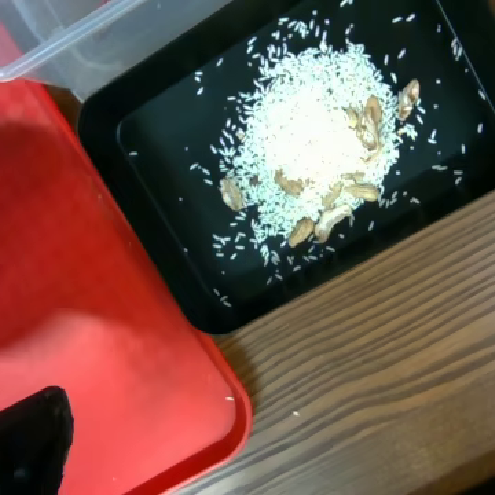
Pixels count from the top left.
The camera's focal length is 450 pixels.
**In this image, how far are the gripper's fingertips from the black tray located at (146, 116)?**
About 29.1 cm

